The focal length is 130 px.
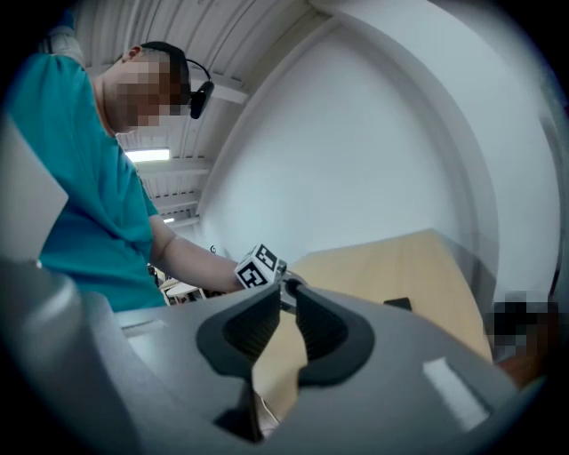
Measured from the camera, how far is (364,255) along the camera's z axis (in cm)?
70.3

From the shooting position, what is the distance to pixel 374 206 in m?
0.794

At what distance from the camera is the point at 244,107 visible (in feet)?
3.939

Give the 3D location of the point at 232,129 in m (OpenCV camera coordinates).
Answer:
(-0.674, -1.209, 1.428)

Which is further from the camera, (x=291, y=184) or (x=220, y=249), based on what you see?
(x=220, y=249)

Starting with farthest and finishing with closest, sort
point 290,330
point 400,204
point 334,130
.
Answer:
point 334,130
point 400,204
point 290,330

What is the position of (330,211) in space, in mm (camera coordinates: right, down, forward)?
(354, -101, 1036)

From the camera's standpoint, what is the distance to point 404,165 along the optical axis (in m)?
0.602

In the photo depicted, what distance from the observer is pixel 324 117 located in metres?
0.839

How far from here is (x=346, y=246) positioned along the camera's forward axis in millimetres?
1011

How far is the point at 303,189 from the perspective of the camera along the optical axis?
1.149 metres

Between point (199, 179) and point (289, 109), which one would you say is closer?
point (289, 109)

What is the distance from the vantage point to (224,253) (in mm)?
2899

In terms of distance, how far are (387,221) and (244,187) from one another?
1615 millimetres

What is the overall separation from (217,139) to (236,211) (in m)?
1.234

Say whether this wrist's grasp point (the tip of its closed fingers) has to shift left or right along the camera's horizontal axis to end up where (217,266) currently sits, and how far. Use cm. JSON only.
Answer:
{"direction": "left", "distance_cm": 16.1}

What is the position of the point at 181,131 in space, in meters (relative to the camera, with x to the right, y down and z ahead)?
(-1.504, -1.343, 1.422)

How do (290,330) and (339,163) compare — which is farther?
(339,163)

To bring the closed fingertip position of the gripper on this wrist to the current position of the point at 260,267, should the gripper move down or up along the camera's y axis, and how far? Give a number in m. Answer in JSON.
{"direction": "down", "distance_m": 0.026}

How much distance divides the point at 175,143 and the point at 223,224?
5.395 ft

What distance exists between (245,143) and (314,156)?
39.32 inches

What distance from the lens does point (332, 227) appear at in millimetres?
1052

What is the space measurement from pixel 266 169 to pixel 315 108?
0.754m

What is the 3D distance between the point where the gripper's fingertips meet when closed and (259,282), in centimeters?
14.9

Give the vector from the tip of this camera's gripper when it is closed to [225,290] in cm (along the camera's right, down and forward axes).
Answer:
(-14.1, 10.8, 18.8)

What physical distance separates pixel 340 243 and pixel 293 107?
1.243 m

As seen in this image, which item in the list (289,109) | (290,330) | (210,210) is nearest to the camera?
(290,330)
